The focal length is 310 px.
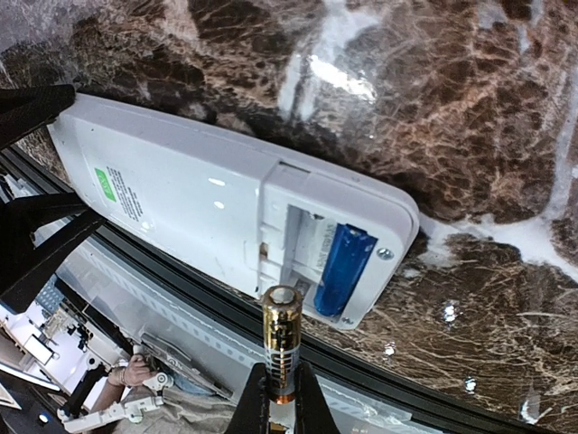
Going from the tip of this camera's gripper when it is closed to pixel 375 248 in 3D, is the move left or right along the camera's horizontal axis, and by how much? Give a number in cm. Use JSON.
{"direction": "right", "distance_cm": 2.1}

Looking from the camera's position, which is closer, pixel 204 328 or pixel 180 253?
pixel 180 253

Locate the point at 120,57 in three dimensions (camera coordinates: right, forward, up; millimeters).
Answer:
(-50, 79, 50)

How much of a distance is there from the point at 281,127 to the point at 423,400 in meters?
0.182

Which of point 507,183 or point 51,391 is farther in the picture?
point 51,391

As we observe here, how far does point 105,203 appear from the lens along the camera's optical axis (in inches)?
4.42

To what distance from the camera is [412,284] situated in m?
0.091

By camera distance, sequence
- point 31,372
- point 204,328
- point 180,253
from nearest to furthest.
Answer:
point 180,253 < point 204,328 < point 31,372

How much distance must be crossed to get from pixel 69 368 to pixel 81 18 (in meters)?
3.569

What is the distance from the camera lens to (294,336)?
7.8 centimetres

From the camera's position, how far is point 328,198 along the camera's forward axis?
0.065 meters

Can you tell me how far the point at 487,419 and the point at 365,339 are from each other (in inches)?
5.29

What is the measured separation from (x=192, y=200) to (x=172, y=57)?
4.0 centimetres

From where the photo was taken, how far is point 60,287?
23.45 inches

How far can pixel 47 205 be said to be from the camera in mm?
133

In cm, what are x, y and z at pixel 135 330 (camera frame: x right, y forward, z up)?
(-23.9, 44.8, -18.5)

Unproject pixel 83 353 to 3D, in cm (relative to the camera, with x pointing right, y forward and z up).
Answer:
(-204.5, 255.3, -141.1)

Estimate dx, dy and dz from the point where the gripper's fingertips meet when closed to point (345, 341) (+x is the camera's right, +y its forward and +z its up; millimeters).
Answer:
(31, 46, -8)

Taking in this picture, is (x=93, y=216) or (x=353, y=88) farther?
(x=93, y=216)

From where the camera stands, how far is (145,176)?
0.084 metres

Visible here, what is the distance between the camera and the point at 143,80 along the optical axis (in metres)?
0.082

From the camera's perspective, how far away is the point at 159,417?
0.746 m

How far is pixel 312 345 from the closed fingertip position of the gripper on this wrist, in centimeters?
7.3

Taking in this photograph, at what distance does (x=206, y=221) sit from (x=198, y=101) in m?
0.033

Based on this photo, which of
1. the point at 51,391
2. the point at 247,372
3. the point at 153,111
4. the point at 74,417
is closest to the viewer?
the point at 153,111

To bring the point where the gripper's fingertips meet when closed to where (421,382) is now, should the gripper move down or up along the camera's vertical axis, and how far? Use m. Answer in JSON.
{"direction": "down", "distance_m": 0.037}

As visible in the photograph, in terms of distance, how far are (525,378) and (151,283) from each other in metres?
0.237
